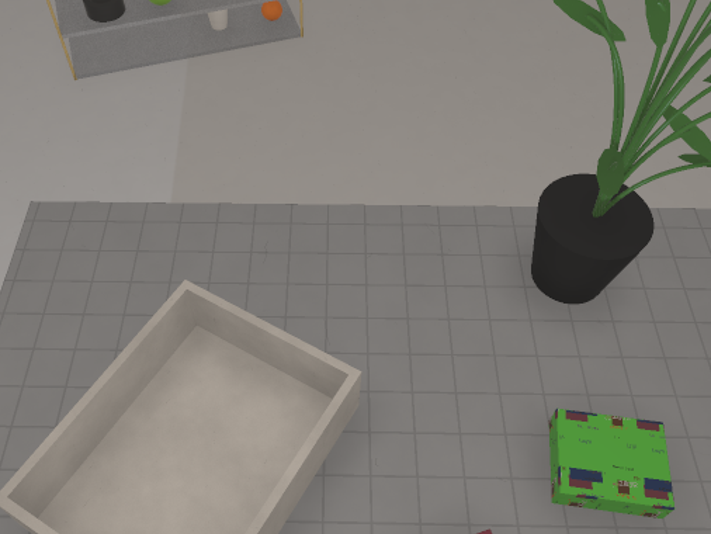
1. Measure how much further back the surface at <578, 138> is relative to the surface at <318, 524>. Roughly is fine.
Looks like 144 cm.
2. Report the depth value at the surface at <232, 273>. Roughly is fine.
About 71 cm.
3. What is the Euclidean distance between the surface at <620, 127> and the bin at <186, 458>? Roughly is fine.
It comes to 44 cm.
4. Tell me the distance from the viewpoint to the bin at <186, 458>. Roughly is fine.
Depth: 58 cm.
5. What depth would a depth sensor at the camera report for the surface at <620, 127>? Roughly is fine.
I'd say 58 cm.
